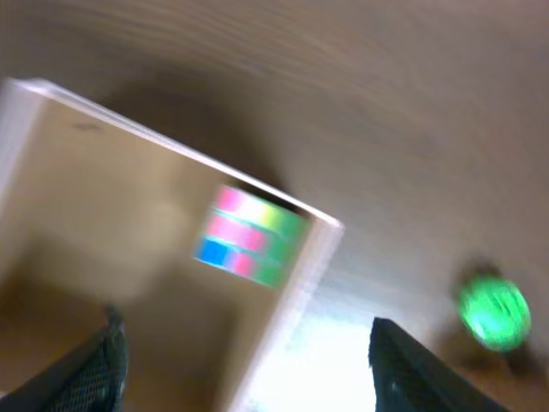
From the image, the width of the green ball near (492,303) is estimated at 5 centimeters.
